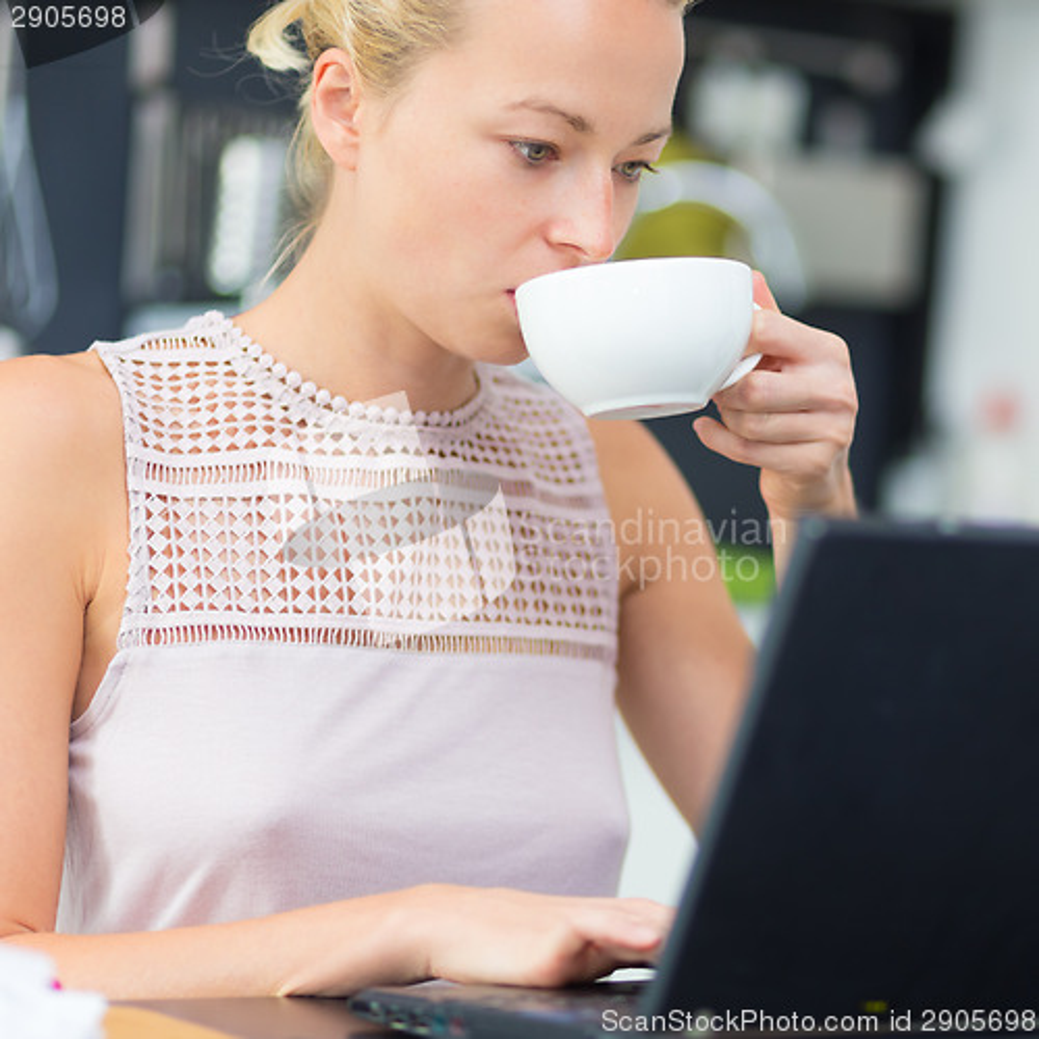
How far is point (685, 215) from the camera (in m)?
4.545
